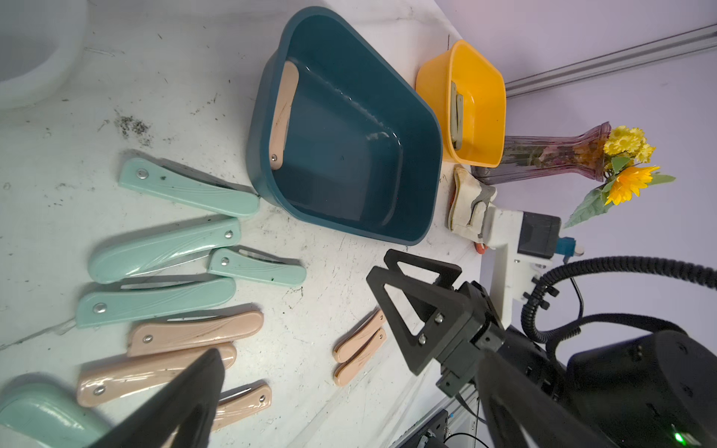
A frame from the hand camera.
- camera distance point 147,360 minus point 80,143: 2.5 centimetres
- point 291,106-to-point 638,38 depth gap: 23.8 centimetres
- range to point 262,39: 23.4 centimetres
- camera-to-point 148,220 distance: 18.6 centimetres
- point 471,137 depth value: 52.9 centimetres
